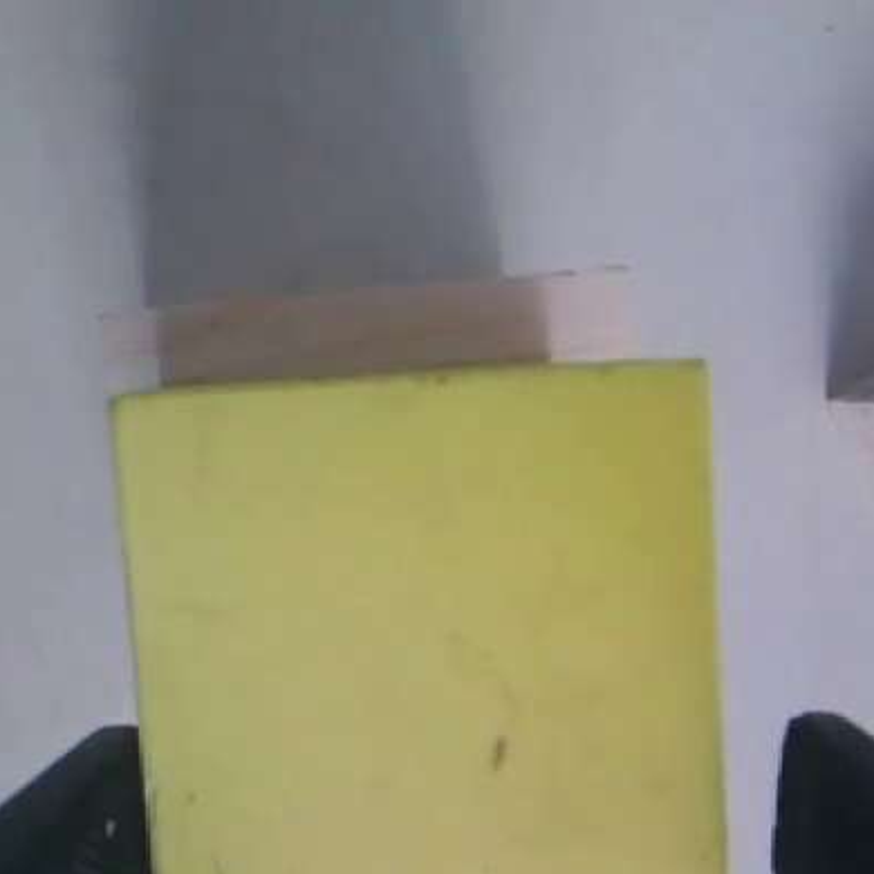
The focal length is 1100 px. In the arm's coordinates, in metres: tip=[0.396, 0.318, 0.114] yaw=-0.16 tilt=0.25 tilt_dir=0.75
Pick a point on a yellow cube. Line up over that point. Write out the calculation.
Yellow cube: at (429, 684)
Spot straight below the gripper: (472, 803)
Error right in the picture ≈ -0.006 m
Error up in the picture ≈ 0.015 m
Picture right, in the arm's axes = (cos(yaw), sin(yaw)) = (cos(-0.16), sin(-0.16)) = (0.987, -0.159)
Picture up, in the arm's axes = (-sin(yaw), cos(yaw)) = (0.159, 0.987)
Move = error right · picture right + error up · picture up = -0.006 · (0.987, -0.159) + 0.015 · (0.159, 0.987) = (-0.004, 0.016) m
Goal = tip + move = (0.396, 0.318) + (-0.004, 0.016) = (0.392, 0.334) m
Distance to move = √((-0.004)² + 0.016²) = 0.016 m
Already lined up (within 0.02 m)? 0.016 < 0.02, so yes
